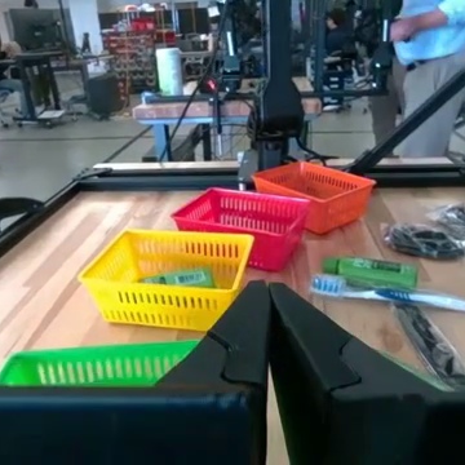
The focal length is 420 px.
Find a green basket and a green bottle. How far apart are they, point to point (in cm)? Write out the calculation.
Green basket: at (131, 363), depth ≈ 29.9 cm
Green bottle: at (375, 273), depth ≈ 44.0 cm
Difference across the image ≈ 23.0 cm
Depth difference = 44.0 − 29.9 = 14.1 cm
Distance = √(difference across the image² + depth difference²) = √(23.0² + 14.1²) = 27.0 cm
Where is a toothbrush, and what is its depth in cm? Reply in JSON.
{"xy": [328, 284], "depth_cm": 44.6}
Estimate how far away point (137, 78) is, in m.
4.167
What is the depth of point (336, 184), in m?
0.638
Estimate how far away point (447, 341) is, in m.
0.368
